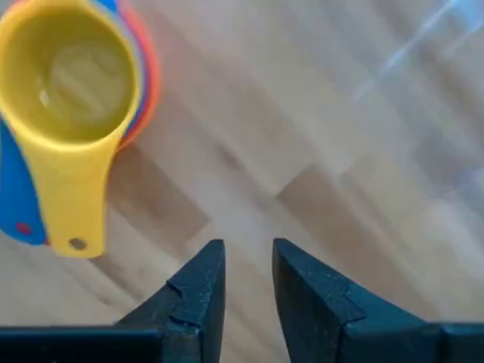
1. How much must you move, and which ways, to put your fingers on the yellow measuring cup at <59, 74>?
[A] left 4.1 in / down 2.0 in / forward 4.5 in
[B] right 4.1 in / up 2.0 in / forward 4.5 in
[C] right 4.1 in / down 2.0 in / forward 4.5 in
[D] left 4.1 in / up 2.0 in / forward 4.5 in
[D] left 4.1 in / up 2.0 in / forward 4.5 in
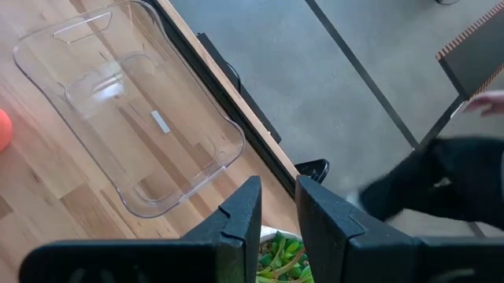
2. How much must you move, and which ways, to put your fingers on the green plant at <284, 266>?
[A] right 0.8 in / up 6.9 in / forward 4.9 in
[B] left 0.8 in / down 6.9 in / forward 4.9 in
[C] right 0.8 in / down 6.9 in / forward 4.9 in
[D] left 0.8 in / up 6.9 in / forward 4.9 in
[C] right 0.8 in / down 6.9 in / forward 4.9 in
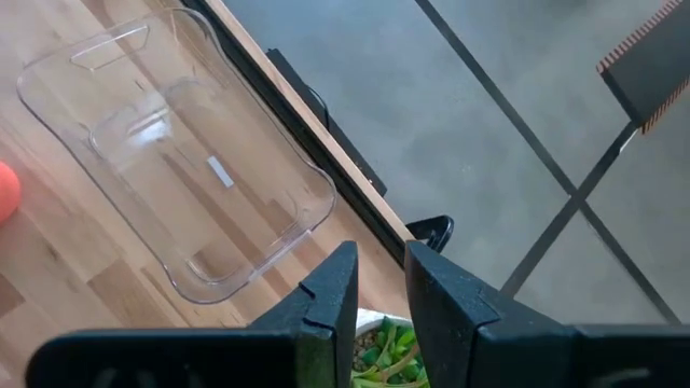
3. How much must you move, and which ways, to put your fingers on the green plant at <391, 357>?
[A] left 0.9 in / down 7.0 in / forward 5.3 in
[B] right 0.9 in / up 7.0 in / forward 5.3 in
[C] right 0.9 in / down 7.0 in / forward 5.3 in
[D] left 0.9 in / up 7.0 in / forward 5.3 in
[C] right 0.9 in / down 7.0 in / forward 5.3 in
